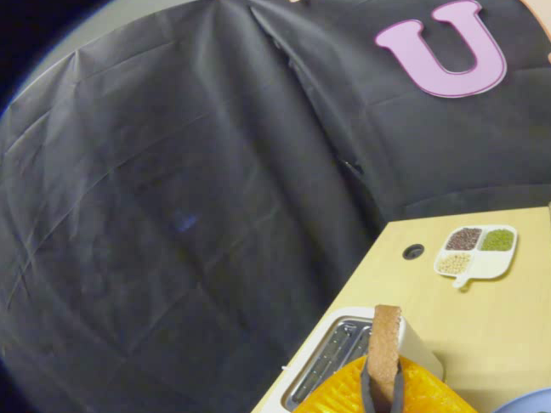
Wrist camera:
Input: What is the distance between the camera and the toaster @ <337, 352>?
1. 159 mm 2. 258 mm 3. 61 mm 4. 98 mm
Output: 2.
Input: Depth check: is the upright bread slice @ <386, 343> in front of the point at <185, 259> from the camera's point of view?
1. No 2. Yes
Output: 2.
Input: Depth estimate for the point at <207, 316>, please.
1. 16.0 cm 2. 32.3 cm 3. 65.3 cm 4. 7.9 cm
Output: 3.
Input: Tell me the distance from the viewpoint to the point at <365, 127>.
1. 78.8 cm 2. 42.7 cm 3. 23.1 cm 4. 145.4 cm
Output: 1.
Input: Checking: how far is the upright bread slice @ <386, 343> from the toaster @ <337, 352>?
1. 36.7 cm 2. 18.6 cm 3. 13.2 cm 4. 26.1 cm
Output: 2.
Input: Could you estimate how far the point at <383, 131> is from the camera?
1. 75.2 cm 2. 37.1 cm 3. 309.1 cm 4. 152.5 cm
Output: 1.
